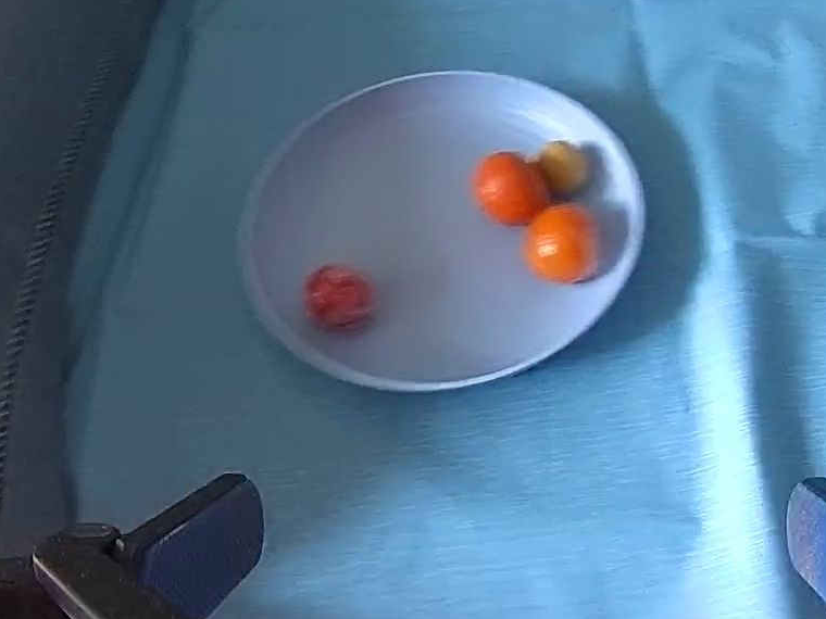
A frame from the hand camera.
viewer distance to the plate seen at (370, 187) - 0.415 metres.
the plate seen at (370, 187) - width - 0.197 metres.
the small red fruit seen at (339, 300) width, estimated - 0.032 metres.
